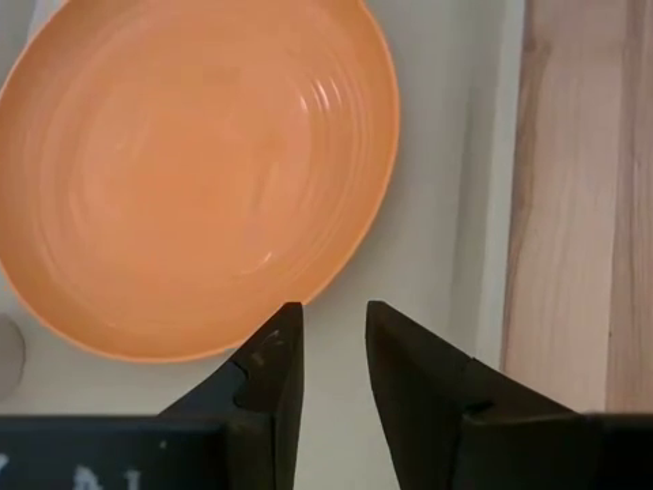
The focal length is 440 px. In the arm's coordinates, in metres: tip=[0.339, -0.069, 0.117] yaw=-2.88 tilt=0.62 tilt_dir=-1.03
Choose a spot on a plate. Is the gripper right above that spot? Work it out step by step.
Plate: pixel (191, 143)
Spot straight below the gripper: (361, 344)
Gap right in the picture ≈ -0.099 m
Gap up in the picture ≈ 0.124 m
Picture right, in the arm's axes = (cos(yaw), sin(yaw)) = (cos(-2.88), sin(-2.88)) = (-0.966, -0.259)
Picture up, in the arm's axes = (-sin(yaw), cos(yaw)) = (0.259, -0.966)
Move = gap right * picture right + gap up * picture up = -0.099 * (-0.966, -0.259) + 0.124 * (0.259, -0.966) = (0.128, -0.094) m
Target = tip + move = (0.339, -0.069) + (0.128, -0.094) = (0.467, -0.163) m
Length of the move = sqrt(0.128^2 + (-0.094)^2) = 0.159 m
Lined up (within 0.02 m)? 0.159 >= 0.02, so no
